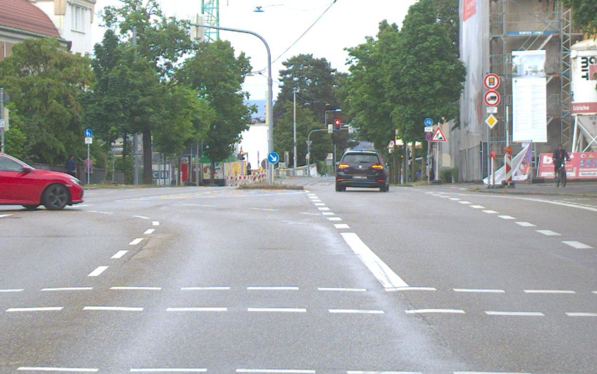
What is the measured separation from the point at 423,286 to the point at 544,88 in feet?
207

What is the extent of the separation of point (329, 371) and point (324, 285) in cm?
646

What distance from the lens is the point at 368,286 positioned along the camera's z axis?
1730 centimetres

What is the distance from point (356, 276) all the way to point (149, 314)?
4.66 m

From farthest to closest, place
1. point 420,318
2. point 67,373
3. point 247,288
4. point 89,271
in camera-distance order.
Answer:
1. point 89,271
2. point 247,288
3. point 420,318
4. point 67,373

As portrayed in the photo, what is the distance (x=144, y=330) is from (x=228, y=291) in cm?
343

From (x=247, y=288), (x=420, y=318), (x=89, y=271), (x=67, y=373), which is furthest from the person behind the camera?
(x=89, y=271)

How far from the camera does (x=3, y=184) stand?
37610 mm

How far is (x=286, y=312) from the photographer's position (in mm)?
14551

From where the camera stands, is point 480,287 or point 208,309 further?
point 480,287

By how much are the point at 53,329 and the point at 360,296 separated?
408cm

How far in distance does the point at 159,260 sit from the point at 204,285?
3.71 metres

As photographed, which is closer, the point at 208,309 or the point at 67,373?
the point at 67,373

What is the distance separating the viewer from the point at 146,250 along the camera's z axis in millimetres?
22885

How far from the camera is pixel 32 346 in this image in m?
11.9

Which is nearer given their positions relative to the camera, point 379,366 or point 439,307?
point 379,366

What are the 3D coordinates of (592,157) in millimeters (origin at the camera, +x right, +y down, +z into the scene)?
(13658, -1380, 77651)

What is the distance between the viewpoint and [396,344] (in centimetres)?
1234

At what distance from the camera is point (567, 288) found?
17500 millimetres

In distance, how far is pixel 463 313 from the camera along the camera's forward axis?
14526mm

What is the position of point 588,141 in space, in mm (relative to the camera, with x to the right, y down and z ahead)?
(13559, -2140, 78078)

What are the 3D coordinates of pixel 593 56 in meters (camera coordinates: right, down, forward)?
(13.79, -6.06, 77.96)

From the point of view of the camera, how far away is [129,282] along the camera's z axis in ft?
58.0
